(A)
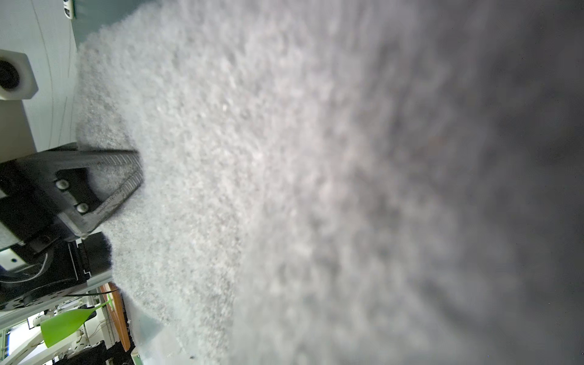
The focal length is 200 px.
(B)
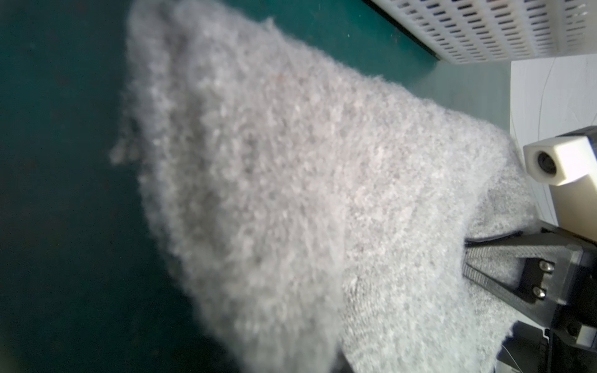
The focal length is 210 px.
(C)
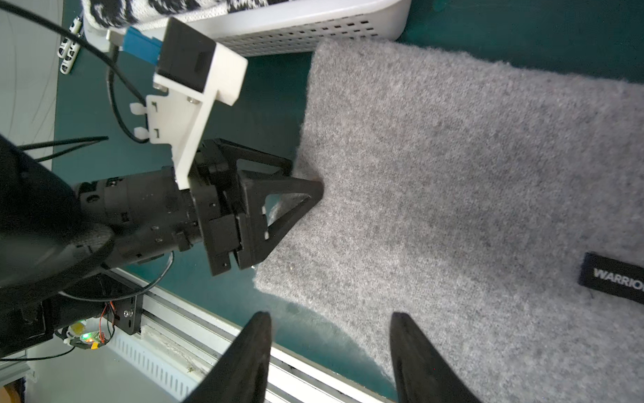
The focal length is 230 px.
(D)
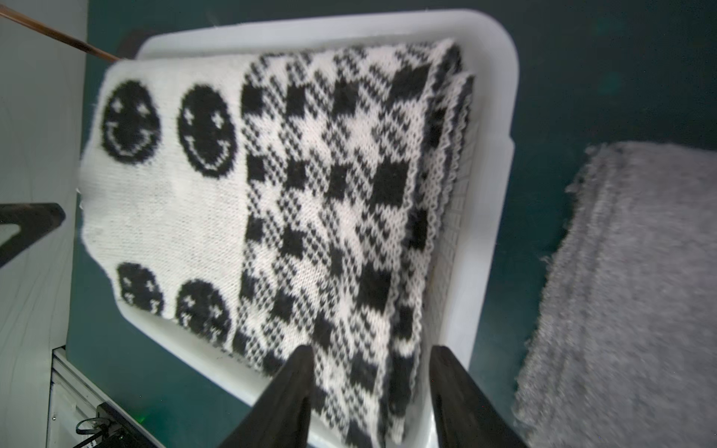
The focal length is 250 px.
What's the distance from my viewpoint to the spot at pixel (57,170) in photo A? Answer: Estimated at 0.144m.
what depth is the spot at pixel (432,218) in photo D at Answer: Estimated at 0.124m.
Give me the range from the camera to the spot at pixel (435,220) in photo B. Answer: The camera is 0.129m from the spot at pixel (435,220) in photo B.
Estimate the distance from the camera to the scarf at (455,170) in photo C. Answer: The scarf at (455,170) in photo C sits about 0.171m away.
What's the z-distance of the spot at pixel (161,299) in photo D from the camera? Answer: It's 0.219m away.
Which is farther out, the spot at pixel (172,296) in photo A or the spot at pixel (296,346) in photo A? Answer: The spot at pixel (172,296) in photo A, I'd say.
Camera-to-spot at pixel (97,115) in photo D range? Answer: Approximately 0.220m.
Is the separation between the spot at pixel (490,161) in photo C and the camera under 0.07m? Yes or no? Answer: no
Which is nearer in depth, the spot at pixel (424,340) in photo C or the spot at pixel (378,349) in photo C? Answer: The closer one is the spot at pixel (424,340) in photo C.
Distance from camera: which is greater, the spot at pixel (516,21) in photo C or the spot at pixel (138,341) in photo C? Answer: The spot at pixel (138,341) in photo C is further.
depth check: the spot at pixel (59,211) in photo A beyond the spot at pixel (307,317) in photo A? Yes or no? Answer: yes
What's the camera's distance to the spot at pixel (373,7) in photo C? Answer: Its depth is about 0.134m.
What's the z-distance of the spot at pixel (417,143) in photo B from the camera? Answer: Close to 0.119m.
